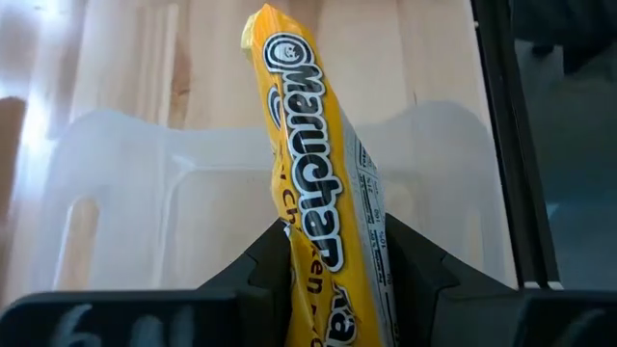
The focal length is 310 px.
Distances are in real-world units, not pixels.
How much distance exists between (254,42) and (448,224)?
0.515 ft

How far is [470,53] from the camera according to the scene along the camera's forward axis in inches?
8.51

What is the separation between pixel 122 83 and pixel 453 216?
26.9 centimetres

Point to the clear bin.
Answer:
(145, 212)

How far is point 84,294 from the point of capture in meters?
0.04

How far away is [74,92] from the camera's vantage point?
25.7 centimetres

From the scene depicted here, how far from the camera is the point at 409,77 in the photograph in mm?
219

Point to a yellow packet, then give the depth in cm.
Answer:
[313, 208], 8.1 cm

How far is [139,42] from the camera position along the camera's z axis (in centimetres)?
25.9

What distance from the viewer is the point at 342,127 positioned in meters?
0.09

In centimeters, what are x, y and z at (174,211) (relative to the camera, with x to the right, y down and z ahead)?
(-9.7, 2.5, 22.2)

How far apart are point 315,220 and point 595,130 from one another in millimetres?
507

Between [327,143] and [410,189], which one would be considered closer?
[327,143]

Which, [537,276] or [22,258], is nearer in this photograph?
[537,276]

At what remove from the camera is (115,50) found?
0.26 meters

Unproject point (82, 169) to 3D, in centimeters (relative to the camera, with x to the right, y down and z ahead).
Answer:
(-17.7, -0.5, 24.0)

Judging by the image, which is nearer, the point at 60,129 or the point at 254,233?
the point at 254,233

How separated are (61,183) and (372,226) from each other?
0.853 feet

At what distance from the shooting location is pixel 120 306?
1.37 inches
